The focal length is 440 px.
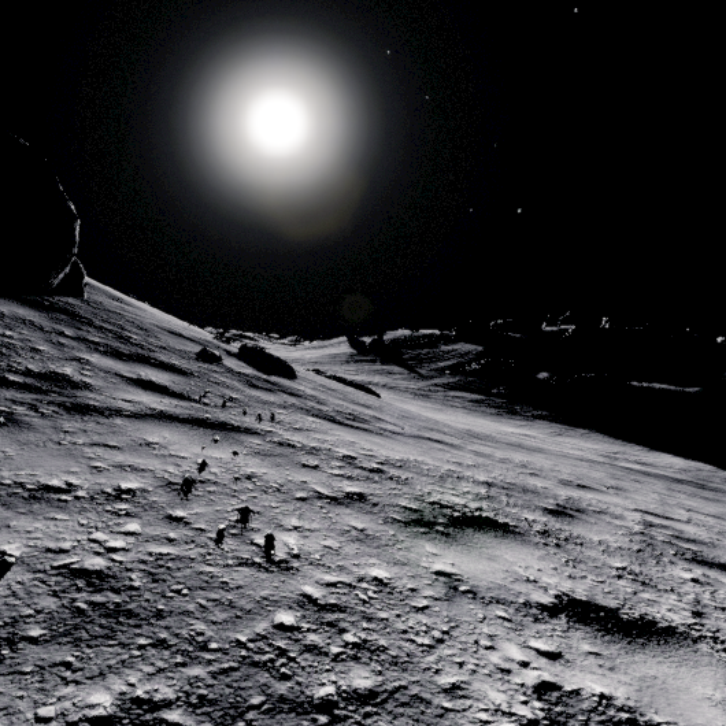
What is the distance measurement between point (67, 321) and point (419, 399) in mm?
25782

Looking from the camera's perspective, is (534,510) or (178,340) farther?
(178,340)

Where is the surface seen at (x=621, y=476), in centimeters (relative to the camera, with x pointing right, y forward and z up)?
(655, 1093, -288)

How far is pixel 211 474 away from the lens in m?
2.53

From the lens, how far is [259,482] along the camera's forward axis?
2.59 metres

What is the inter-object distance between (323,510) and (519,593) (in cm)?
105

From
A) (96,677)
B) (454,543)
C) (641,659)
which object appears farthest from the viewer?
(454,543)

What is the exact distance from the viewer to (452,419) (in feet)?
63.1

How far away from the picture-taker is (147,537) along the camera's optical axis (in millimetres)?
1721

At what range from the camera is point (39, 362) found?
13.0 feet

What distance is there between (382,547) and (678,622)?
151 cm

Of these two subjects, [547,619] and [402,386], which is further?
[402,386]

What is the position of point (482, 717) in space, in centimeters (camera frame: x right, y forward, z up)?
(33, 122, -98)

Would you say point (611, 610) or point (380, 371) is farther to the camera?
point (380, 371)

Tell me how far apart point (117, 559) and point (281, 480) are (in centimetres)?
124

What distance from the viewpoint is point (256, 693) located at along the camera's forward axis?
3.68 ft

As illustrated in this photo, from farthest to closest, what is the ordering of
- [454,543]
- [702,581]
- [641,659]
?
[702,581] → [454,543] → [641,659]

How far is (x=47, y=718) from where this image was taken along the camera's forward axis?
94cm

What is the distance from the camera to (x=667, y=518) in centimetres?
520

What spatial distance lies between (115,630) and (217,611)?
28 centimetres

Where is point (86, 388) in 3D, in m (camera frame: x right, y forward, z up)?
(-2.32, 3.76, -0.22)

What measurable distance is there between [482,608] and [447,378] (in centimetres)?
4060

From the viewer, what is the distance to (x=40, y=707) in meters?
0.96
